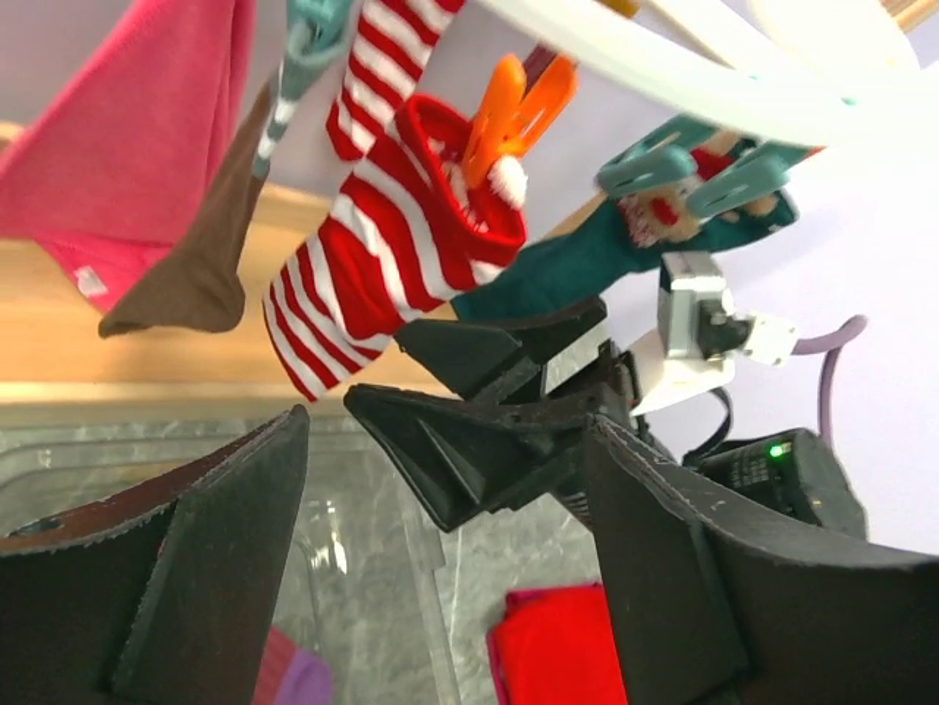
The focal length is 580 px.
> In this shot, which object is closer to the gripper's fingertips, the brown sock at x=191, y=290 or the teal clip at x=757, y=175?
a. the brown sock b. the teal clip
b. the teal clip
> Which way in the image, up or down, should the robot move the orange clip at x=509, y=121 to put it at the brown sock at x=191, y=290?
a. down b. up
a. down
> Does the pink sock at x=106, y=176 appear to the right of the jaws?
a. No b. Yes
a. No
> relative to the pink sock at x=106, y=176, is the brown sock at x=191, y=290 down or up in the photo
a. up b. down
b. down
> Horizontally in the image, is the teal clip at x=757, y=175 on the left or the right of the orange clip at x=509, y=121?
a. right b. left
a. right
